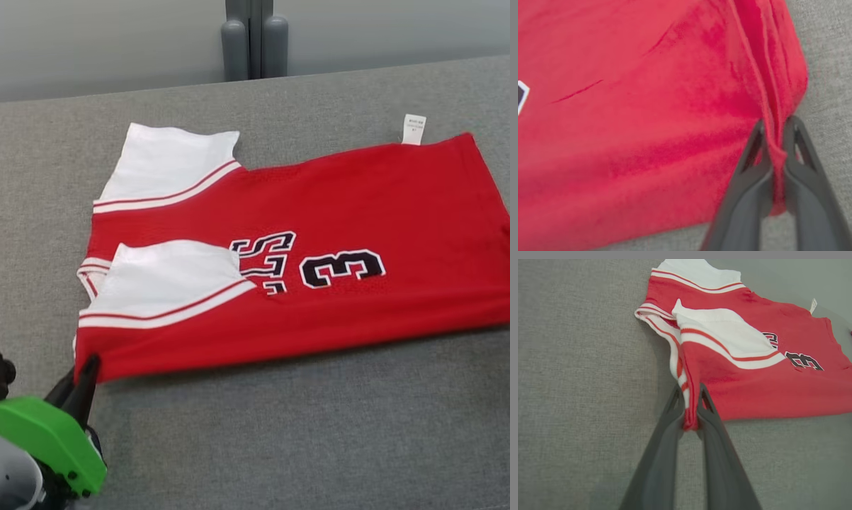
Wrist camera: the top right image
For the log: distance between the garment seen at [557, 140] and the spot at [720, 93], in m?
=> That's roughly 0.083 metres.
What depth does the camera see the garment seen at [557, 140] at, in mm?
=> The garment seen at [557, 140] sits about 167 millimetres away.
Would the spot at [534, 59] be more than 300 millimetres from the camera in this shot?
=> no
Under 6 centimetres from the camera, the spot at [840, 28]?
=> no
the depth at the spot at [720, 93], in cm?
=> About 14.2 centimetres from the camera.
